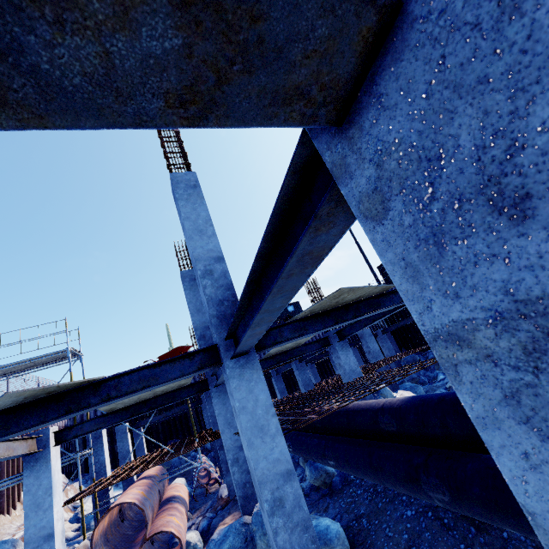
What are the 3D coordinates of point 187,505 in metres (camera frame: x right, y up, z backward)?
(-3.50, -9.29, -11.03)

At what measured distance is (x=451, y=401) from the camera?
3680mm

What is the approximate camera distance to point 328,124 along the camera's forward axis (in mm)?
915

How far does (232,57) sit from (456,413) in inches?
174

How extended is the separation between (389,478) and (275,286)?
440cm

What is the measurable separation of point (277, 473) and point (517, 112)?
510 cm

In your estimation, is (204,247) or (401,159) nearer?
(401,159)

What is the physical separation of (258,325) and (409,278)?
2.54m

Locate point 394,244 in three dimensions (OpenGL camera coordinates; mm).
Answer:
(368, 94, -844)

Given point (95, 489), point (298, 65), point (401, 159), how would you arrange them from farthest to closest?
point (95, 489)
point (401, 159)
point (298, 65)

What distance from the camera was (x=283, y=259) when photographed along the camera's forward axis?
2277mm

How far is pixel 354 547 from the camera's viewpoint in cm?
561

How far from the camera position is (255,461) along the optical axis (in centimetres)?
429

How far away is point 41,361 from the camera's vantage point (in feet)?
38.3

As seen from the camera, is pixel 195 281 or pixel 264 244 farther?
pixel 195 281

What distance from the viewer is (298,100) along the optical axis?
0.79 m

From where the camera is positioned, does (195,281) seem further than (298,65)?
Yes

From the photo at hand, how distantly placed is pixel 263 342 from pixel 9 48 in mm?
5272

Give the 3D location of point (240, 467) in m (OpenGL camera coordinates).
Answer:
(-1.03, -5.89, -8.35)

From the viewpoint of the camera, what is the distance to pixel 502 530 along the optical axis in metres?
4.23

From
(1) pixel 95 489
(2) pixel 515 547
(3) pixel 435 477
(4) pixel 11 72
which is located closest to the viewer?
(4) pixel 11 72

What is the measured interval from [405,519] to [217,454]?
14249mm

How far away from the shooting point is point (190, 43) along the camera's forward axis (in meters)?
0.58
